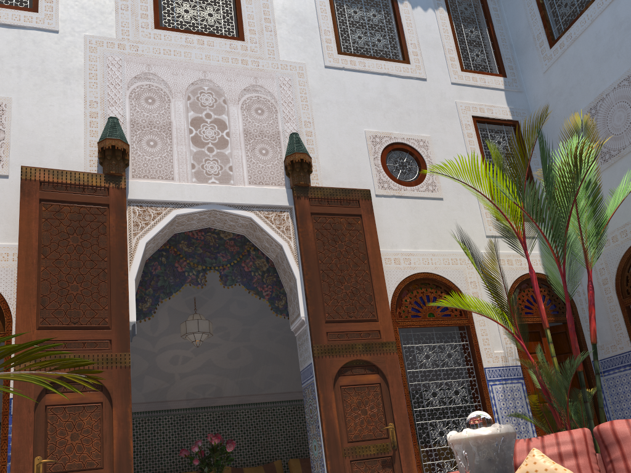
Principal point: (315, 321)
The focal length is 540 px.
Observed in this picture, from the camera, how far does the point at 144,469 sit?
16.6ft

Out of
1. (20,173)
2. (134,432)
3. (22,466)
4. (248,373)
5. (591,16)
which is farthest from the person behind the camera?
(248,373)

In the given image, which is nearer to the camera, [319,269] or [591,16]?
[319,269]

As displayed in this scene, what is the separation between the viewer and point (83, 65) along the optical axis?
3.57 meters

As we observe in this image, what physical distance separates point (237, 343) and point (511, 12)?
4.10 metres

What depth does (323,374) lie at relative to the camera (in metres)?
3.34

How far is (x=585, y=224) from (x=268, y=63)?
98.7 inches

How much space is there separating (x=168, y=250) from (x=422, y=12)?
10.2ft

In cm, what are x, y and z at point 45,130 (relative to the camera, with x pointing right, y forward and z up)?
(-168, 335, 119)

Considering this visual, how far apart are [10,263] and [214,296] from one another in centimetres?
281

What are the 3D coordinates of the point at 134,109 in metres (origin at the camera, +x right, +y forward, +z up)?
(-1.20, 3.57, 1.40)

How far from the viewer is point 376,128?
415cm

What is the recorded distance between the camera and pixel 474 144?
440cm

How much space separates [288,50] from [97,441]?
313 centimetres

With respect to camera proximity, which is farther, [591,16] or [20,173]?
[591,16]

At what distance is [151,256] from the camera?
11.8 ft

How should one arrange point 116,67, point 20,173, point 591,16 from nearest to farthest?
point 20,173 → point 116,67 → point 591,16

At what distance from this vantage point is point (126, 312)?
3096 millimetres

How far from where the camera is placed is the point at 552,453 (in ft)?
8.33

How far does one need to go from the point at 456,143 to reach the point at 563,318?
5.33ft

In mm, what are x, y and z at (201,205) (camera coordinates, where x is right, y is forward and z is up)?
(-743, 3507, 756)

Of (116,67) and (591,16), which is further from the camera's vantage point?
(591,16)

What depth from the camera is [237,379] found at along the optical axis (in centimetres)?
559
